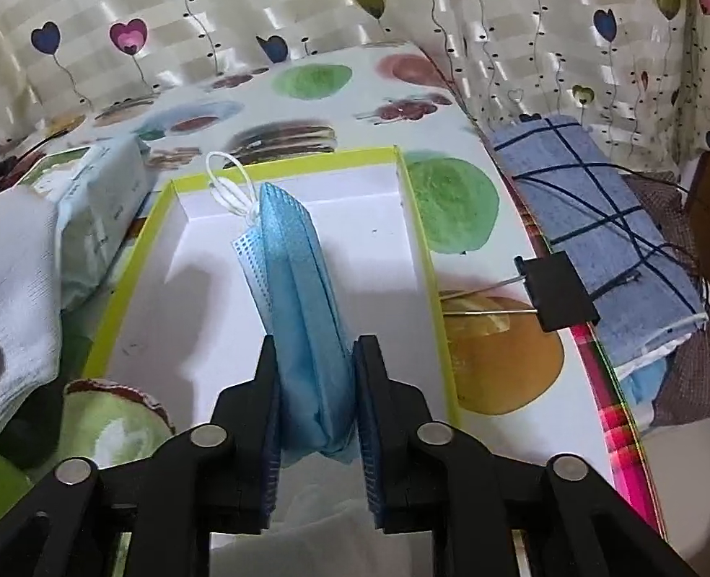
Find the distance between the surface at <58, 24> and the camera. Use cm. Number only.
40.9
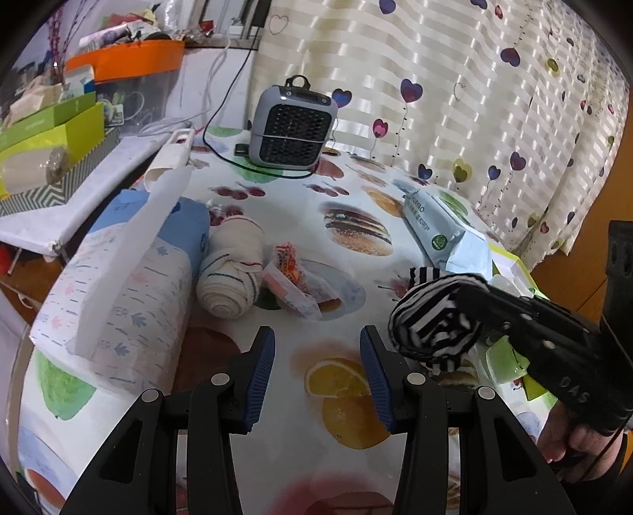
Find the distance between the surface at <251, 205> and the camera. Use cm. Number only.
27.9
